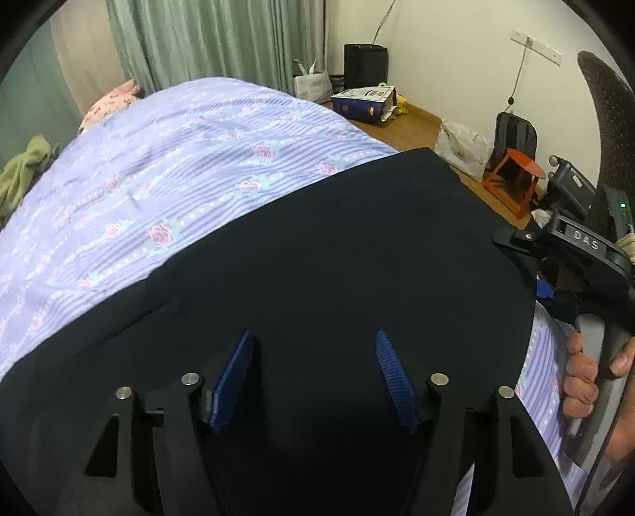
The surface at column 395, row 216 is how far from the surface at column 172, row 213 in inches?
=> 6.9 inches
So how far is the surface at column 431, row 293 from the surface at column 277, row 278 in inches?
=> 3.6 inches
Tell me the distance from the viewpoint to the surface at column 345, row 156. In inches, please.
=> 9.0 inches
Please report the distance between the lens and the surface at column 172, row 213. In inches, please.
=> 6.8 inches
